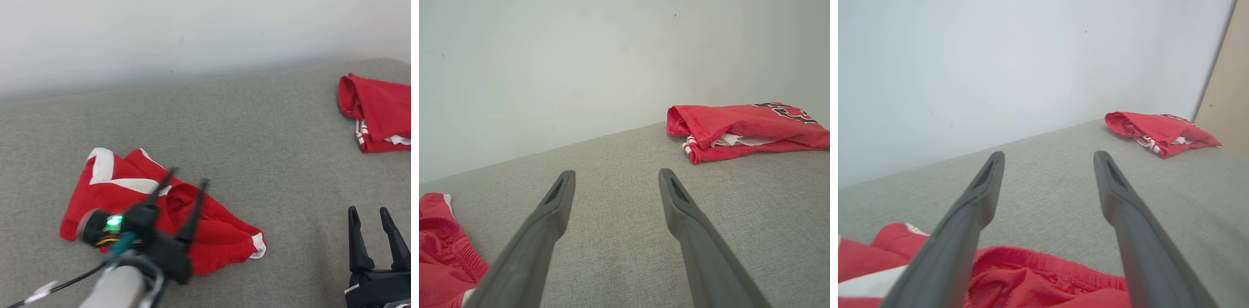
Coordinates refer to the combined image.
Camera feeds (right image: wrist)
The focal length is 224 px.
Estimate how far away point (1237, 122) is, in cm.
102.6
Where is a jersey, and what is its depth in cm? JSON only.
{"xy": [1161, 131], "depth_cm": 43.0}
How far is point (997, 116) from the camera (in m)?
0.56
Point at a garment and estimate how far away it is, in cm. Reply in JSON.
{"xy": [1027, 280], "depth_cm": 15.5}
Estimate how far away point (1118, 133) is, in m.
0.46
